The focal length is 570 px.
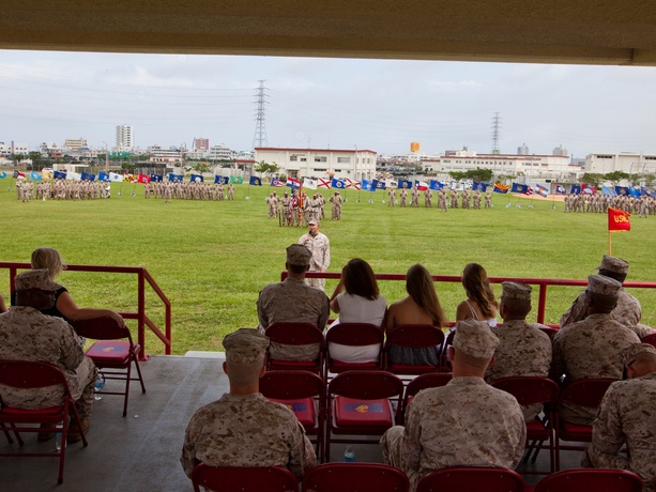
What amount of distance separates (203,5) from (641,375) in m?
3.04

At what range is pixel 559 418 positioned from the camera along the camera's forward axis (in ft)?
13.7

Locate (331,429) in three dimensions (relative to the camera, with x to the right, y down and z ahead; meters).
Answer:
(0.02, 1.31, 4.18)

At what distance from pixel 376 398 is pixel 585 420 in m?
1.50

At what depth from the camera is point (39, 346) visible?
406 centimetres

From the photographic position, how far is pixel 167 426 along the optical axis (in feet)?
16.3

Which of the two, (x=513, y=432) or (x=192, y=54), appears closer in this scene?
(x=513, y=432)

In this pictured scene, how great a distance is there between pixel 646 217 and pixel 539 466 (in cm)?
3938

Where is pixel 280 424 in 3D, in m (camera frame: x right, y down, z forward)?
(-0.24, 0.88, 2.89)

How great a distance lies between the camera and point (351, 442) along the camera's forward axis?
13.7 feet

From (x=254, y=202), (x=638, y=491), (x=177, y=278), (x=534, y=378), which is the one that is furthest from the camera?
(x=254, y=202)

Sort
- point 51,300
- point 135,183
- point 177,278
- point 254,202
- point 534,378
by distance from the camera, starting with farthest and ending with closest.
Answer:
point 135,183
point 254,202
point 177,278
point 51,300
point 534,378

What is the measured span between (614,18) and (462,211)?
3551cm

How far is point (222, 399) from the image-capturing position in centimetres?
291

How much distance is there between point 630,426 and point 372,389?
155cm

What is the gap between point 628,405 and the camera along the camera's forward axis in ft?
9.95

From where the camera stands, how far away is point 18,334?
13.3ft

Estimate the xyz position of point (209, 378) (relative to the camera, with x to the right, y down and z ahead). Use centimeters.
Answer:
(-126, 139, 610)

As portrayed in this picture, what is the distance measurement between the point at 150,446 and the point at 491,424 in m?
2.90

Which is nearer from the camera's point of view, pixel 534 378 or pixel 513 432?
pixel 513 432

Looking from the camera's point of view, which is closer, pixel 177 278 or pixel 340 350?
pixel 340 350

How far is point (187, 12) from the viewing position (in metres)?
2.90

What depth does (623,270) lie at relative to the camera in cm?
568
